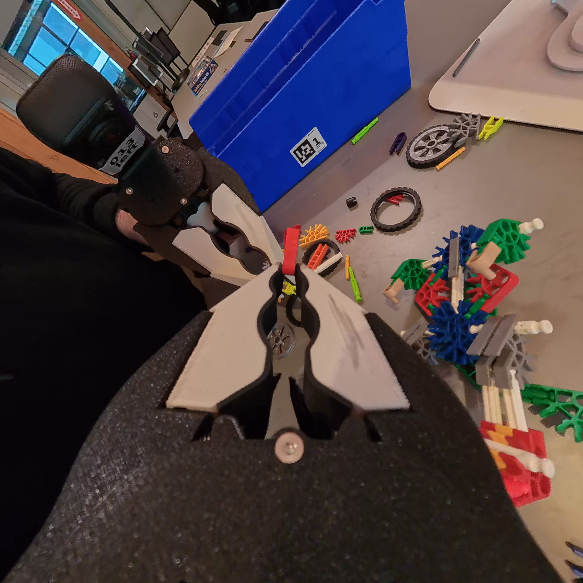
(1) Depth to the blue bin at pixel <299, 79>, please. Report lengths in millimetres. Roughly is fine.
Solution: Around 243 millimeters.
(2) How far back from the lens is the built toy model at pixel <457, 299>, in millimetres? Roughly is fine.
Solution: Roughly 152 millimeters.
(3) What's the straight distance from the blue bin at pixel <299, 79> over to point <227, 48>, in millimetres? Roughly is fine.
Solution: It's about 1947 millimeters.
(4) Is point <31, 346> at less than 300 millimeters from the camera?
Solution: Yes
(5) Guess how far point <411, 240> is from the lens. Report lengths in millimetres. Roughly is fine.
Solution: Roughly 217 millimeters.
